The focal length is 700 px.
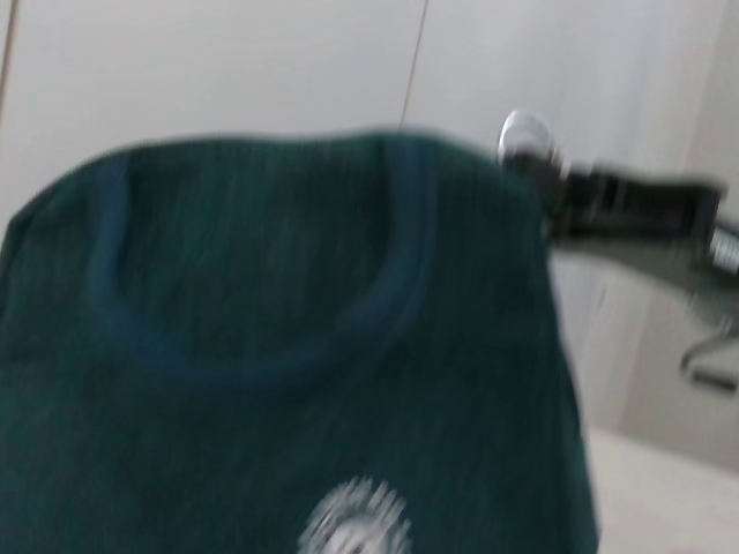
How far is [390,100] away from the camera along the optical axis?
2.188ft

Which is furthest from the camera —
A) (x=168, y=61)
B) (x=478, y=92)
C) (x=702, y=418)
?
(x=702, y=418)

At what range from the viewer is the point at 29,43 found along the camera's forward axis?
0.389 metres

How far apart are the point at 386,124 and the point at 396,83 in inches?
1.53

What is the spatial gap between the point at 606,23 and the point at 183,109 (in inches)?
30.76

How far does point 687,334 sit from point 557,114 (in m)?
0.755

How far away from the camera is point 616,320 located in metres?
1.373

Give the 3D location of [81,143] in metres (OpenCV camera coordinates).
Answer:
(-0.169, -0.083, 0.427)

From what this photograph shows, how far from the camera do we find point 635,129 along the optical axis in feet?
4.063

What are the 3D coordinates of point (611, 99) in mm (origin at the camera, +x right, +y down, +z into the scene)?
(392, -285, 1115)

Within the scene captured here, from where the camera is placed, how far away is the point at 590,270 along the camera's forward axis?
47.49 inches

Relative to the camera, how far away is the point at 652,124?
1310 mm

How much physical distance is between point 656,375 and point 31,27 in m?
1.439

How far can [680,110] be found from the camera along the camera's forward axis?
4.705ft

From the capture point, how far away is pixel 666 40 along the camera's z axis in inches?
50.02

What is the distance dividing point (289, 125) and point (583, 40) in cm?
59.7

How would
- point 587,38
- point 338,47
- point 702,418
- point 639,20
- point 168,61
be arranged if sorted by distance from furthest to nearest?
point 702,418
point 639,20
point 587,38
point 338,47
point 168,61

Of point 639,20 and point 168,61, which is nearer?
point 168,61

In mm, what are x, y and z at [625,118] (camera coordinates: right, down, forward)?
(441, -273, 1187)

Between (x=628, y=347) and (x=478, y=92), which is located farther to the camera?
(x=628, y=347)

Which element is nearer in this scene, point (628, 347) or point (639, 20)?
point (639, 20)

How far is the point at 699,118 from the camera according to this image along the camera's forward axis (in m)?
1.527

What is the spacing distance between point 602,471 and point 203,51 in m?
0.503
